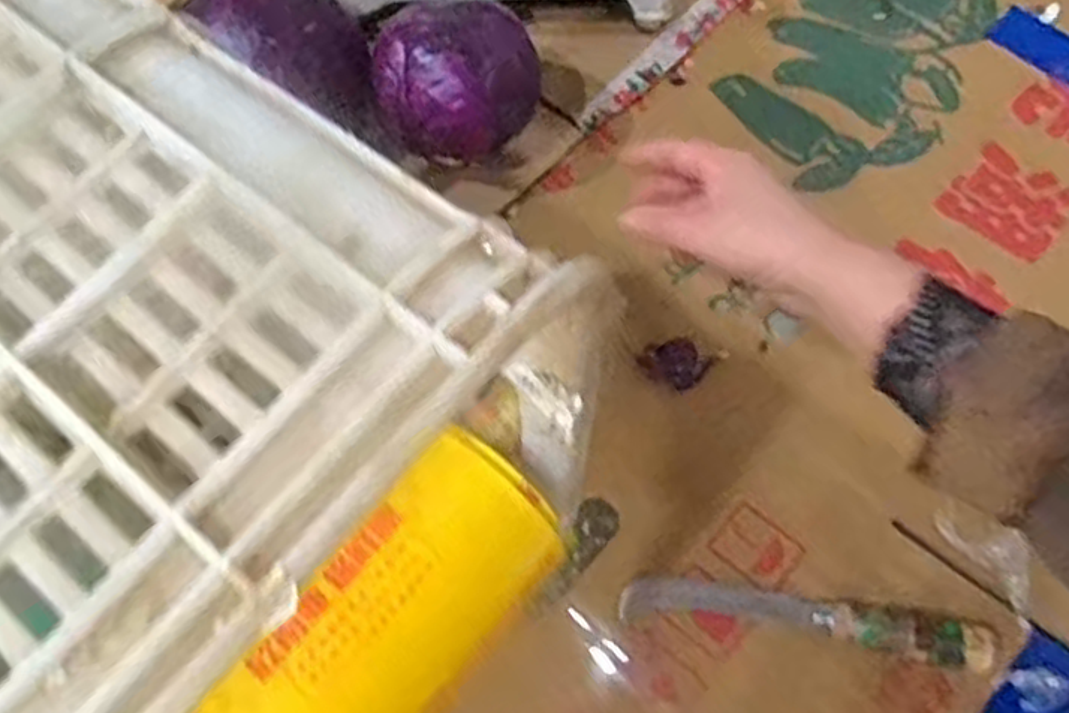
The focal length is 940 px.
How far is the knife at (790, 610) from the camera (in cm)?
54.7
